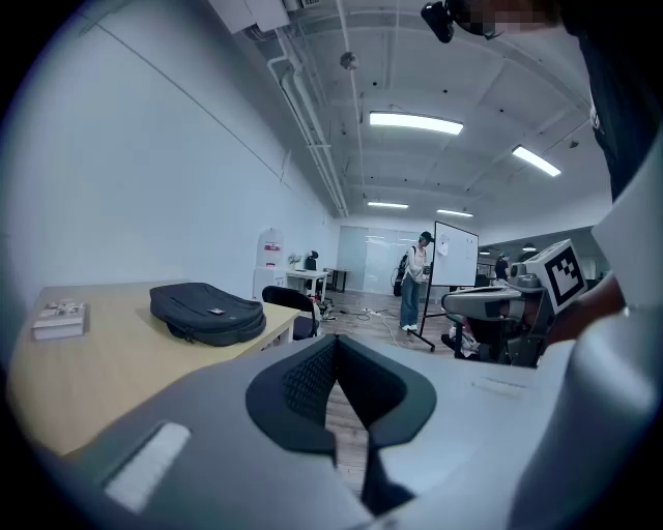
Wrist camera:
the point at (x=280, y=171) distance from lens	190cm
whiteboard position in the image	(x=456, y=248)
